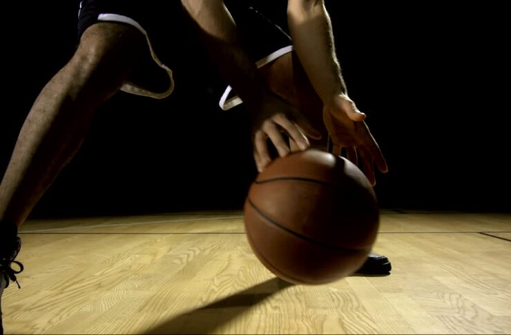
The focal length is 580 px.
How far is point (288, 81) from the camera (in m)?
1.46
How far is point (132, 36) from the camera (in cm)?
116.2
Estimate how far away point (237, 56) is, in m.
1.07
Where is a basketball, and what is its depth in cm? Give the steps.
Pixel: (311, 218)
Edge pixels: (257, 176), (365, 259)
Span in pixels = sqrt((365 - 257)**2 + (259 - 176)**2) = 136 px
True span ~ 24.0 cm
Depth = focal length * true span / span in pixels = 580 * 24.0 / 136 = 102.4 cm
